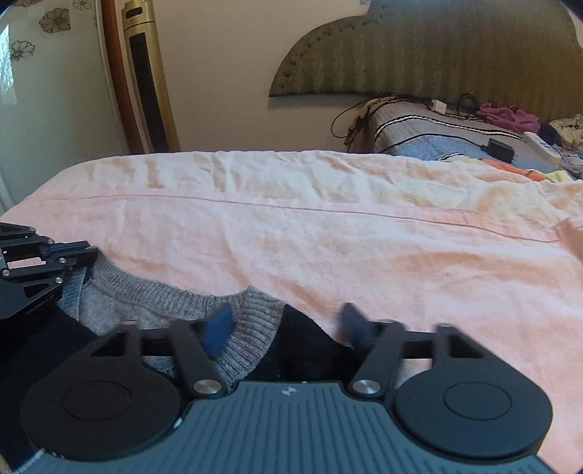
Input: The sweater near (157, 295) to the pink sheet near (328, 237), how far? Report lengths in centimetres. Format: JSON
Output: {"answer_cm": 13.8}
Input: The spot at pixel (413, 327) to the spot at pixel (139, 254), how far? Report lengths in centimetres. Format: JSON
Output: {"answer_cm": 22.4}
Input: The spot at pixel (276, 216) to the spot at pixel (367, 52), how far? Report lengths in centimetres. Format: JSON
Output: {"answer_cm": 90.2}
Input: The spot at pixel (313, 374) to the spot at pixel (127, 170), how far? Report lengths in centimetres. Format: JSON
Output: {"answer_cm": 44.7}
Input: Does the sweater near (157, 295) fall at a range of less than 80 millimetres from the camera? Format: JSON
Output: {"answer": false}
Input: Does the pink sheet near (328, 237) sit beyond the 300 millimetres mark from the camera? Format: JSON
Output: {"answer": false}
